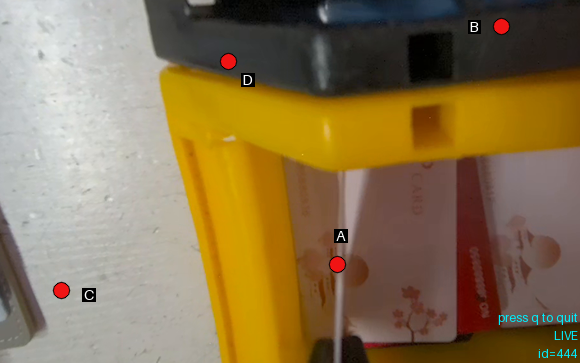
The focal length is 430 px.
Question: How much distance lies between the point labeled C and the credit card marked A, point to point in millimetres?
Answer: 104

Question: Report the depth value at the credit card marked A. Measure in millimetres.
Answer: 149

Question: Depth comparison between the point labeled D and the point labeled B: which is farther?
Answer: point labeled D

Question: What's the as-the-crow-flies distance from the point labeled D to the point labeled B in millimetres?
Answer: 48

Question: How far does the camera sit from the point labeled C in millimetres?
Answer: 178

